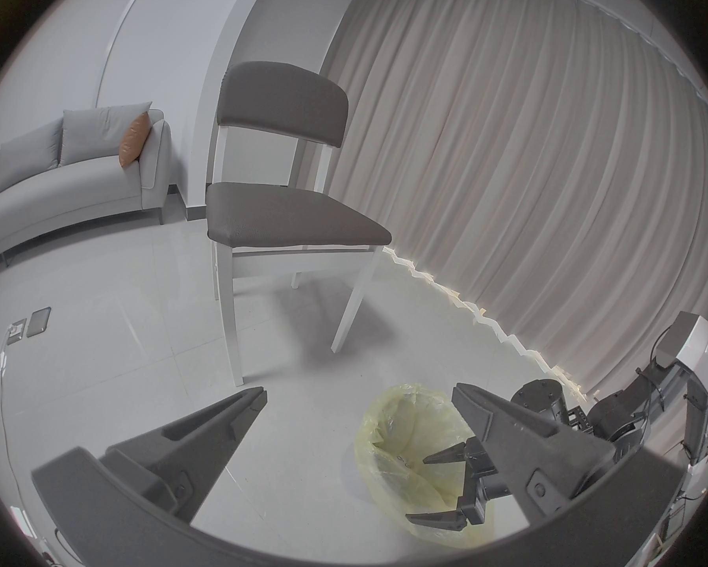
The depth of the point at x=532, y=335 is 41.6in.
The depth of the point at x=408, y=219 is 59.3in.
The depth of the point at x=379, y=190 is 62.6in.
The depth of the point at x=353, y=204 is 70.0in.
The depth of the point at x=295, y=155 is 81.8in.
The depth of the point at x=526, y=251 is 40.0in.
